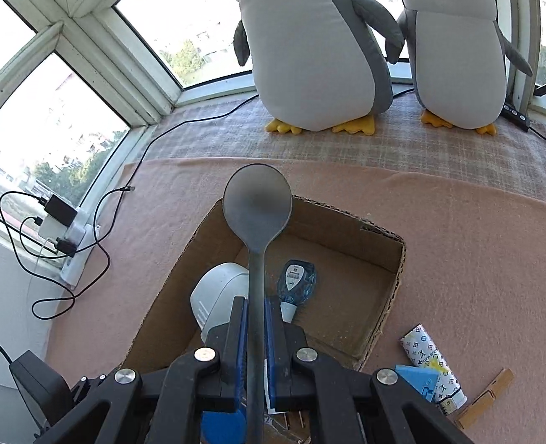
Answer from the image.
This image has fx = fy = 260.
**Question:** Is the patterned tube near column 432, row 365 less than 8 cm from the camera?
**Answer:** no

**Question:** What's the depth of the large white plug adapter near column 216, row 294 in this frame in cm? Number only.
**Answer:** 18.7

**Question:** What is the true 3D distance from the patterned tube near column 432, row 365 to the blue round lid near column 223, row 428 in cm? Number only.
**Answer:** 17.6

**Question:** Estimate how far from the lens the blue round lid near column 223, row 428 is. Measure in cm. Number only.
**Answer:** 16.4

**Question:** I want to know how far point column 455, row 296 is from the camera. Measure in cm. Number only.
**Answer:** 17.1

**Question:** What's farther from the viewpoint: point column 144, row 259 or point column 184, row 109?
**Answer:** point column 184, row 109

